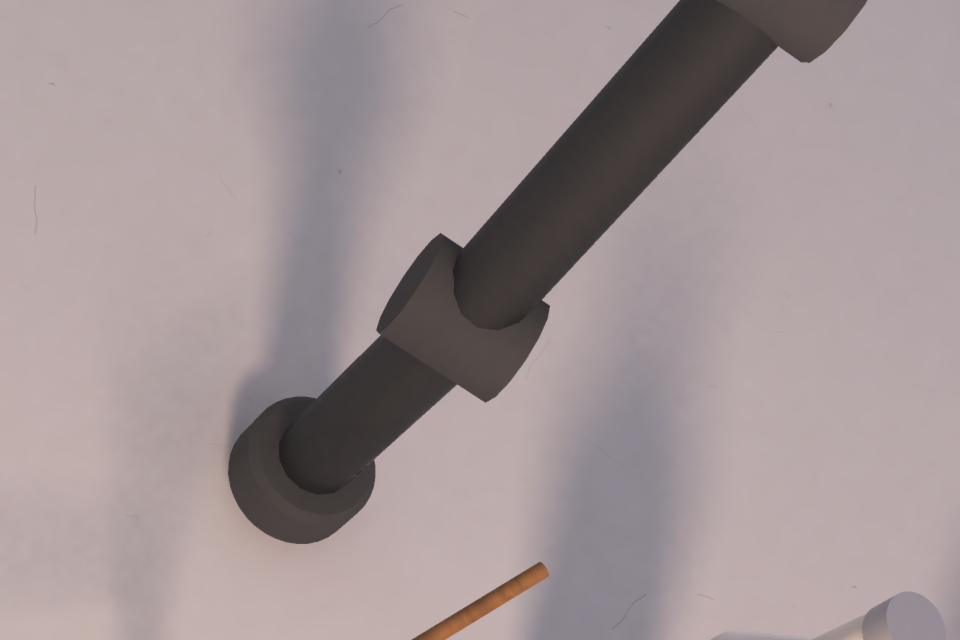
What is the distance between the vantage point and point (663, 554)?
1.277 m

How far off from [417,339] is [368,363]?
0.206ft

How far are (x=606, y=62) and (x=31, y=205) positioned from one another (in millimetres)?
406

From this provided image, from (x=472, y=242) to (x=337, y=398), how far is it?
0.441ft

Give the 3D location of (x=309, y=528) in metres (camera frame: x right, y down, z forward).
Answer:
(-0.086, 0.105, 1.148)

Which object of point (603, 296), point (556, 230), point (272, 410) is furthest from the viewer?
point (603, 296)

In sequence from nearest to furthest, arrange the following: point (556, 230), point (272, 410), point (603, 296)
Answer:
point (556, 230) → point (272, 410) → point (603, 296)

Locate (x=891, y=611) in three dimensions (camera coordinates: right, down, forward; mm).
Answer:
(169, 119, 935)

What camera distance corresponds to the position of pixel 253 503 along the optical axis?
1148mm

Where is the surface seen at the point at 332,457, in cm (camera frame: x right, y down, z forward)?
(-7.2, 6.7, 111.3)

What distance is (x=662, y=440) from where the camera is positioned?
131.3 centimetres

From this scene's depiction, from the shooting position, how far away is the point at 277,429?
1.152 metres

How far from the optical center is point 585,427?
129.0 centimetres

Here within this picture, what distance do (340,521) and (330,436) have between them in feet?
0.216

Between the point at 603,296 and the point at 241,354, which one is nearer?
the point at 241,354

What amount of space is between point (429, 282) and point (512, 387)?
0.945 feet

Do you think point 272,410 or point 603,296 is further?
point 603,296

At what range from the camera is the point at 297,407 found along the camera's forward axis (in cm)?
116.4

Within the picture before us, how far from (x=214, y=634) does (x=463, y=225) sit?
1.005 ft

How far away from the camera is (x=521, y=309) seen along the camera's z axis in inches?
39.26

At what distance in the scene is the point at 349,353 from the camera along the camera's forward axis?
4.058 ft

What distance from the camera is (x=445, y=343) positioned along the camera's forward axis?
1.006 meters
